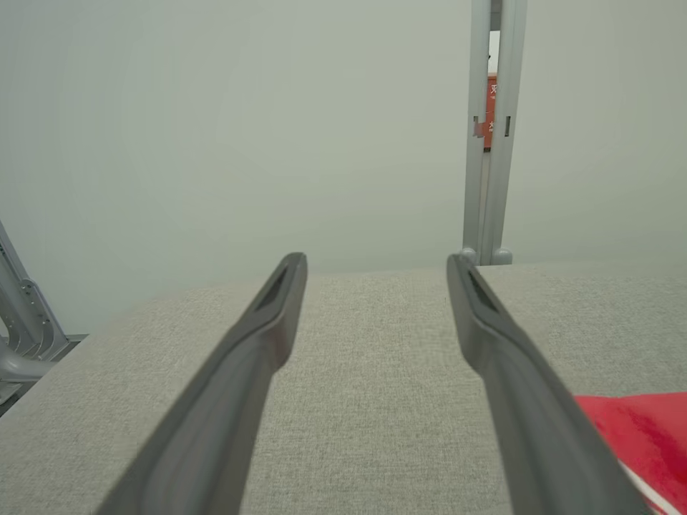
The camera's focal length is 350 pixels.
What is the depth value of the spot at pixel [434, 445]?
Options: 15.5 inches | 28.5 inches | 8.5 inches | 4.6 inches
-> 8.5 inches
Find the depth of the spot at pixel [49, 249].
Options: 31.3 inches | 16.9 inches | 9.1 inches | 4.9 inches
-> 31.3 inches
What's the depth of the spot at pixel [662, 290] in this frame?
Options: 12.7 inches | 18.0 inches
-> 12.7 inches
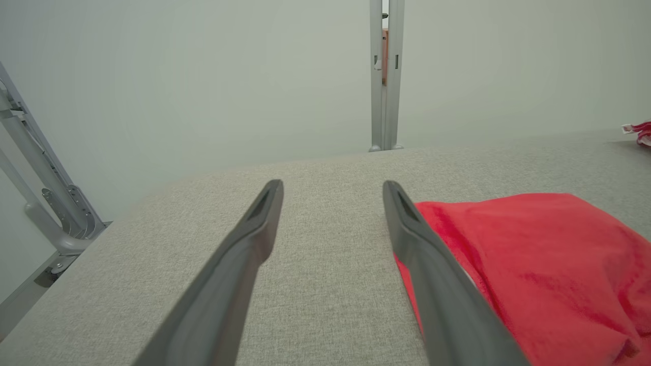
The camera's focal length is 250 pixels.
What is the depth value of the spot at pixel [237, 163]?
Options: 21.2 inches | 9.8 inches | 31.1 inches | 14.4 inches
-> 31.1 inches
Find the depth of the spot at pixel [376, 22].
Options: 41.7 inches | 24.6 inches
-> 24.6 inches
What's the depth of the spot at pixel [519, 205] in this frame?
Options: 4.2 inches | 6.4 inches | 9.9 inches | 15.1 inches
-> 9.9 inches
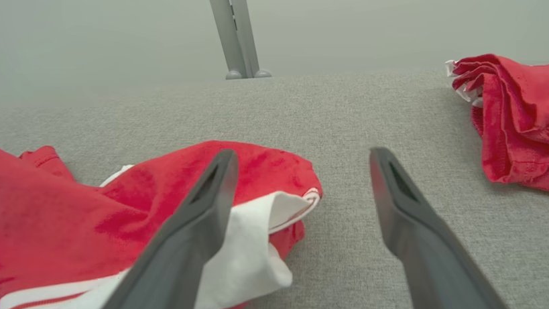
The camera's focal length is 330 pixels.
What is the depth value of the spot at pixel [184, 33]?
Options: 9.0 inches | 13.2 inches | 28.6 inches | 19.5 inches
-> 28.6 inches
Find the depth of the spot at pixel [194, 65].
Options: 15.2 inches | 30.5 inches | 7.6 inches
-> 30.5 inches
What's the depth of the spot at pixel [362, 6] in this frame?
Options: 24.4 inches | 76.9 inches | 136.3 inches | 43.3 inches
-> 24.4 inches
